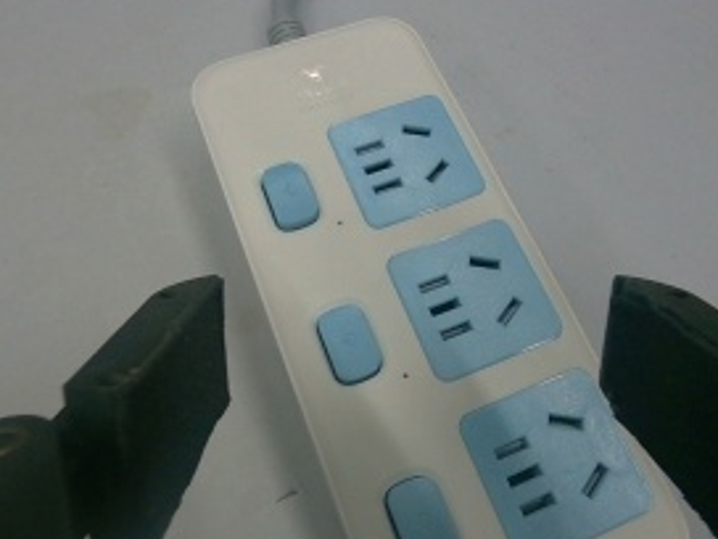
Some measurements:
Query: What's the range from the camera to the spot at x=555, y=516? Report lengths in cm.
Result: 12.1 centimetres
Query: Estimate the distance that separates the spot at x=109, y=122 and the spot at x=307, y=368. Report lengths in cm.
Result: 11.5 centimetres
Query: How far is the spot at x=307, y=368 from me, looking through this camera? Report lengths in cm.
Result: 13.3 centimetres
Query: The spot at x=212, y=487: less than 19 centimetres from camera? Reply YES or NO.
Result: YES
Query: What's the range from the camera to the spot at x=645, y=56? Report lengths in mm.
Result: 205 millimetres
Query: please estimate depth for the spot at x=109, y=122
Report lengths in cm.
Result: 19.0 centimetres
